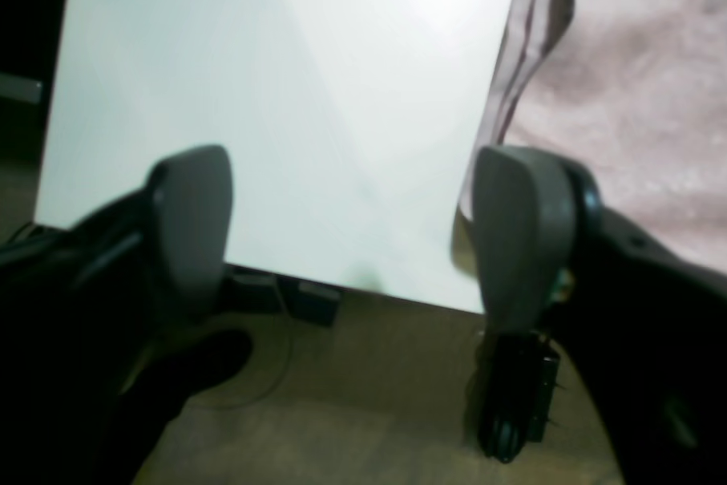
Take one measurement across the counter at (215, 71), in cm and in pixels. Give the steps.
Physical size ≈ 18.3 cm
Endpoints: (58, 50), (483, 107)
Size in pixels = √((483 − 58)² + (107 − 50)²) = 429 px
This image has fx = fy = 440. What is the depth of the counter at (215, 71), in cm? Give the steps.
Distance = focal length × physical size ÷ size in pixels = 440 × 18.3 ÷ 429 = 18.8 cm
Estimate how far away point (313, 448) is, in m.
0.982
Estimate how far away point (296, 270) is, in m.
0.193
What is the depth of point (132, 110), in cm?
18.7
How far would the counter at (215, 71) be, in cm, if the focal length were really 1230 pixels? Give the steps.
Distance = focal length × physical size ÷ size in pixels = 1230 × 18.3 ÷ 429 = 52.5 cm
